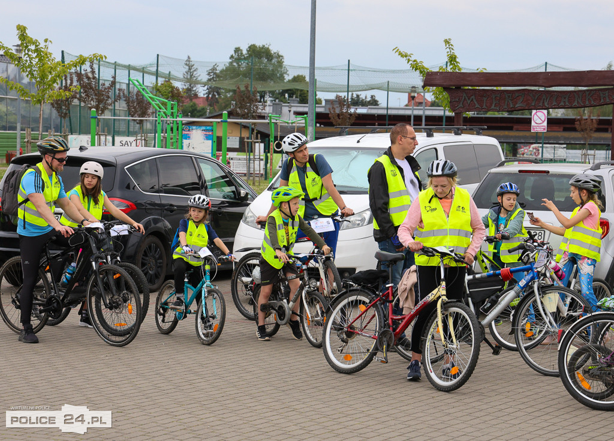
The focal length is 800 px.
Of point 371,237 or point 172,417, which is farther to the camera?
point 371,237

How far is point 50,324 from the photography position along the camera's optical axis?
27.2ft

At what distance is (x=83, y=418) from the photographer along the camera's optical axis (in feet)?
17.0

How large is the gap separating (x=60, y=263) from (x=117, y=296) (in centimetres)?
81

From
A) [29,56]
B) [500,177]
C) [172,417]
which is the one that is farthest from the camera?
[29,56]

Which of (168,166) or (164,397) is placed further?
(168,166)

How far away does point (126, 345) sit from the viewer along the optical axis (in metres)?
7.49

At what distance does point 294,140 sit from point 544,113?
1495cm

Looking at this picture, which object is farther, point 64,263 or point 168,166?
point 168,166

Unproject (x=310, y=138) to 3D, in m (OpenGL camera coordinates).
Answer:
(0.08, 1.97, -19.16)

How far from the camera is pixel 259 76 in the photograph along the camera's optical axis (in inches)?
1702

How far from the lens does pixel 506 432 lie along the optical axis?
5004mm

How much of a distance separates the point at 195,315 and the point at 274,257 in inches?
56.1

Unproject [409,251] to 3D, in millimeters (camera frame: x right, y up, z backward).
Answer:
(896, -268, -6996)

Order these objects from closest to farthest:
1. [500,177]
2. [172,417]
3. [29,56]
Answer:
[172,417]
[500,177]
[29,56]

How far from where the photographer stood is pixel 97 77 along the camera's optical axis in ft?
128

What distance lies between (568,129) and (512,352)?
2287 inches

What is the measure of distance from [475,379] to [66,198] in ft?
13.6

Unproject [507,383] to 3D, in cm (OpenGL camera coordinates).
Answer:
(158, -128, -628)

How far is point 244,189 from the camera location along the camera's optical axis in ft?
38.8

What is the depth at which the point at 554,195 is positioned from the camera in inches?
348

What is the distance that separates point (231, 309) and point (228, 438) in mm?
4818

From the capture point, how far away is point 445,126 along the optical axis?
12.3 meters
